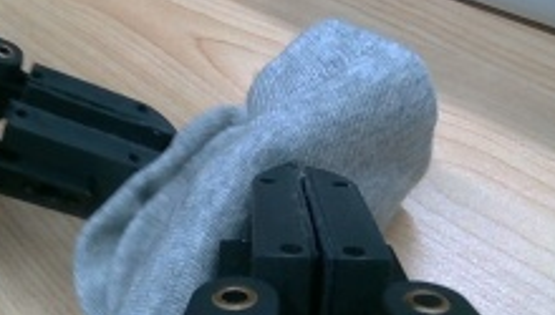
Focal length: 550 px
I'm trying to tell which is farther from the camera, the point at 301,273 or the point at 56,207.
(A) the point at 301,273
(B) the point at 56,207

B

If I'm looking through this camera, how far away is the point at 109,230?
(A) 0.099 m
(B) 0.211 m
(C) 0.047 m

A

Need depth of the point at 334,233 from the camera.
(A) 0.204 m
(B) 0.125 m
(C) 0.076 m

C

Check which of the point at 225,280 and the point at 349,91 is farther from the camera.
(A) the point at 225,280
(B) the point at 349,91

B

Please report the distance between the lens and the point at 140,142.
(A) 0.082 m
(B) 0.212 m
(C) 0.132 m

C

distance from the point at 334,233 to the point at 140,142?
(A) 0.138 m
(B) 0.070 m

B

